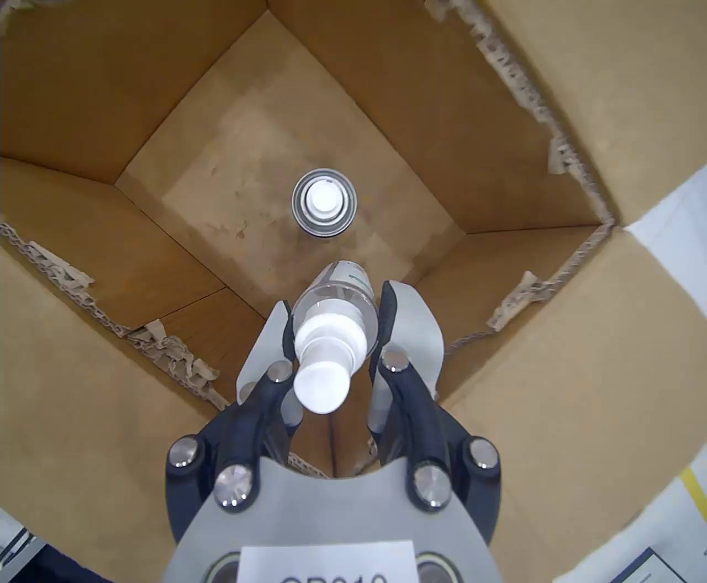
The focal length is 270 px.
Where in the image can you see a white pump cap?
[331,335]

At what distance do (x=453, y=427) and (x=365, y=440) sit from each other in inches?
4.86

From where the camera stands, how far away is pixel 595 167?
0.130 m

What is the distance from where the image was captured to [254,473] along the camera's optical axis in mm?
59

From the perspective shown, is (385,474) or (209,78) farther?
(209,78)

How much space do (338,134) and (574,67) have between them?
0.632ft

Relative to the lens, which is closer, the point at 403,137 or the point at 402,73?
the point at 402,73

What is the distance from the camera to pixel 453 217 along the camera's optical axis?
0.928 ft

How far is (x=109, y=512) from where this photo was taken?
13.7 centimetres

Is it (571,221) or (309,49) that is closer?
(571,221)

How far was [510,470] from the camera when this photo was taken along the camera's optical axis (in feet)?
0.509

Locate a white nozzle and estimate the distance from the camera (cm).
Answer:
(323, 202), 16.6 cm

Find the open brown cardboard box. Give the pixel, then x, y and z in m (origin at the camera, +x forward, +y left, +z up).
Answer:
(165, 83), at (0.207, 0.149, 0.172)

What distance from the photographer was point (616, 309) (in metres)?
0.147

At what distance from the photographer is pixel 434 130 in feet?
0.628

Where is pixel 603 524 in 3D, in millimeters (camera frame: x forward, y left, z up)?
(165, -179, -161)

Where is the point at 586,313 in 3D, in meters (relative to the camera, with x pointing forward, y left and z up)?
(0.147, -0.139, -0.013)

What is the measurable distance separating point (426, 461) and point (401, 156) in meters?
0.276

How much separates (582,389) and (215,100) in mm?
367

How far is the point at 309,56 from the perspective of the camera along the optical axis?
0.240m
